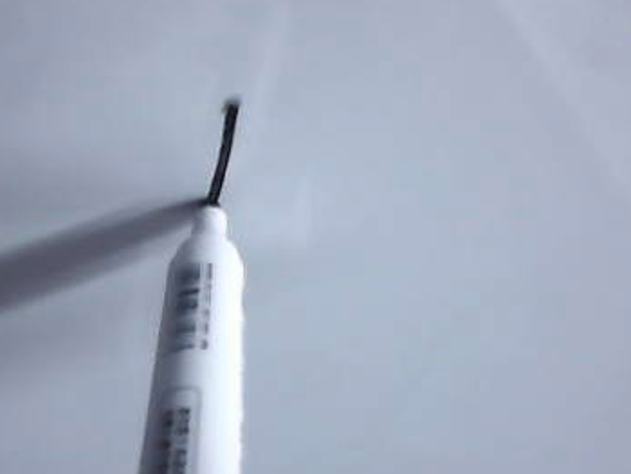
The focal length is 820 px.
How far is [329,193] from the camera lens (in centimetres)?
16.9

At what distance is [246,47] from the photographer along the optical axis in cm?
14.6

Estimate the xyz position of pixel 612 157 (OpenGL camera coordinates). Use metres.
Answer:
(0.060, 0.016, -0.172)

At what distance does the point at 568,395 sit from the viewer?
8.49 inches

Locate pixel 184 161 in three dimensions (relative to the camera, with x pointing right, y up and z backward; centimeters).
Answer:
(-2.6, 1.5, -16.0)

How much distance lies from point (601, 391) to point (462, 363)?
0.124 ft

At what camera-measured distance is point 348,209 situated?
172 mm

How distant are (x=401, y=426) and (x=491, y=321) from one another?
41 millimetres

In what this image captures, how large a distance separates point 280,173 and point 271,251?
0.80 inches

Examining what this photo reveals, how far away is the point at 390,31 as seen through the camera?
0.148 m

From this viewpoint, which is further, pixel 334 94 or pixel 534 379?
pixel 534 379

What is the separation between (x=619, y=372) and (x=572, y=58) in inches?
3.52

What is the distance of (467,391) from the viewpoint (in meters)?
0.213

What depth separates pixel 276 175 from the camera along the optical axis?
165mm

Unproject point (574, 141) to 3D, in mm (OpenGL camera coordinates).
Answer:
(52, 19, -169)

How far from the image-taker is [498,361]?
8.17 inches

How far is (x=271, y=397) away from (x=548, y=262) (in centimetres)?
7.4

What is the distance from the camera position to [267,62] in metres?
0.148

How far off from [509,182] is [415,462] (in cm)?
9.3
